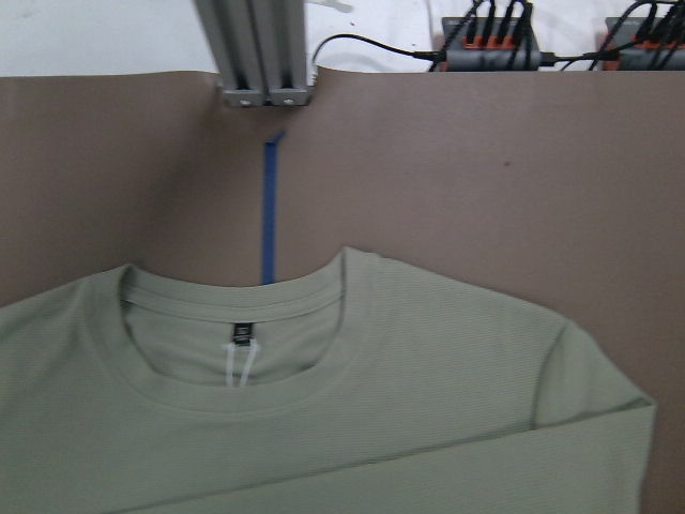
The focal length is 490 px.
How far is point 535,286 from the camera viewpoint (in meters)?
0.374

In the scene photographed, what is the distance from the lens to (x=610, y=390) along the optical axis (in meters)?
0.362

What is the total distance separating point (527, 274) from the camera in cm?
37.6

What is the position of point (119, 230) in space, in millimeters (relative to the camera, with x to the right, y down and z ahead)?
(-168, -18, 371)

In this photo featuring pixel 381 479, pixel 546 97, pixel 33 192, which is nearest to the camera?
pixel 381 479

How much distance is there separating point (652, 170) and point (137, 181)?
15.92 inches

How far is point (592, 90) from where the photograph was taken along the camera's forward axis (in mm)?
405

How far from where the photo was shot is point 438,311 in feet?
1.205

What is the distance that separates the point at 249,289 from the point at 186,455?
0.122 m

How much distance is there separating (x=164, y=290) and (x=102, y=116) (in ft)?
0.485

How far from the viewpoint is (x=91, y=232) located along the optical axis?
0.369 meters

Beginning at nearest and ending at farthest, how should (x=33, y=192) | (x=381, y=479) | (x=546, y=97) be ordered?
(x=381, y=479) < (x=33, y=192) < (x=546, y=97)

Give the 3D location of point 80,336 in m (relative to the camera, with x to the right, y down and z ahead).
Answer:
(-0.188, 0.058, 0.353)

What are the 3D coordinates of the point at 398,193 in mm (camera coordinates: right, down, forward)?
(42, -48, 383)

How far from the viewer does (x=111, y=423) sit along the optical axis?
1.128 feet

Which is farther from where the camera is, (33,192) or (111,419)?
(33,192)

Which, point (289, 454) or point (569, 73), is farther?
point (569, 73)

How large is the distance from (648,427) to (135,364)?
1.217 ft

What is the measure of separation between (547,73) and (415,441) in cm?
31.0

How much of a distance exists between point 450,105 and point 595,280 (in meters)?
0.177

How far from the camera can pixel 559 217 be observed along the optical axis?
385 millimetres

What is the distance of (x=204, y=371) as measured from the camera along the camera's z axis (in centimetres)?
35.4

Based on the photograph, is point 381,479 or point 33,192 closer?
point 381,479
